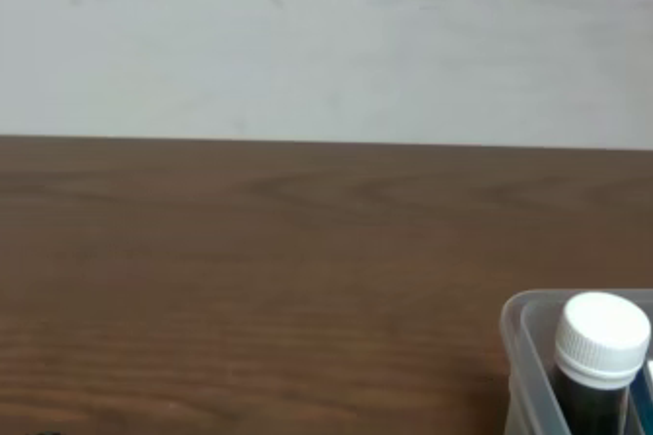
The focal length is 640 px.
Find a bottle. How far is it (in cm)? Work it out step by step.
Location: (605, 326)
Edges: (549, 383), (627, 402)
Size in pixels = sqrt((627 - 549)^2 + (402 - 383)^2) = 80 px
Actual size ≈ 2.7 cm
Distance = focal length * actual size / size in pixels = 640 * 2.7 / 80 = 21.6 cm
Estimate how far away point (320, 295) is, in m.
0.412
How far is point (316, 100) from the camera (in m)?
0.593
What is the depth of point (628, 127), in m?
0.621
